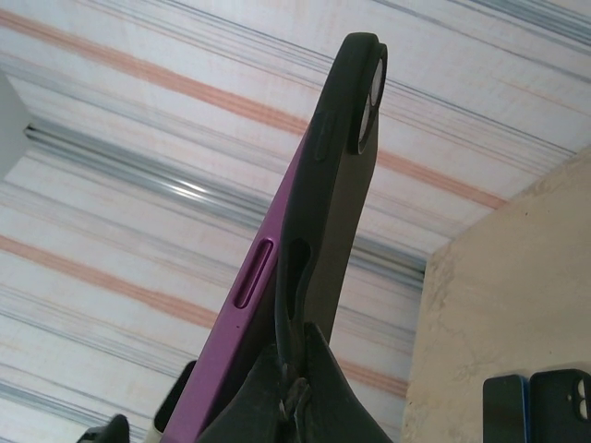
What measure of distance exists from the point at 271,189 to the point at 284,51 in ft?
1.104

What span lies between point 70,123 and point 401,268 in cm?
79.9

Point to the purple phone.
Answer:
[242,305]

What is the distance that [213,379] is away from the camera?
0.081m

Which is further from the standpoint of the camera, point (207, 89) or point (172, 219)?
point (172, 219)

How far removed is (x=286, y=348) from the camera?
74mm

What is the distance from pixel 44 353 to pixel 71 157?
427 millimetres

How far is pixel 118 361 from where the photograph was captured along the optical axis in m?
0.673

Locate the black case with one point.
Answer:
(345, 120)

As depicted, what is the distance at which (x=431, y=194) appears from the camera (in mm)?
617

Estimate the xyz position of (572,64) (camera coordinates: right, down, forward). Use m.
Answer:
(0.288, -0.160, 0.373)

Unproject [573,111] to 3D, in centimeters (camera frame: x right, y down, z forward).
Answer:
(32.2, -12.4, 41.4)

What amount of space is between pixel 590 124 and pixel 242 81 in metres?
0.448

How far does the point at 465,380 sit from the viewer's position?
1.678 ft

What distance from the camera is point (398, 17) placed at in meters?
0.389

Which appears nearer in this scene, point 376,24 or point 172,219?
point 376,24

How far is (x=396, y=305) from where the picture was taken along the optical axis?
2.632 feet

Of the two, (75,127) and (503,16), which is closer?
(503,16)

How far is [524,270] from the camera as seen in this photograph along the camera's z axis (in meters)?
0.474
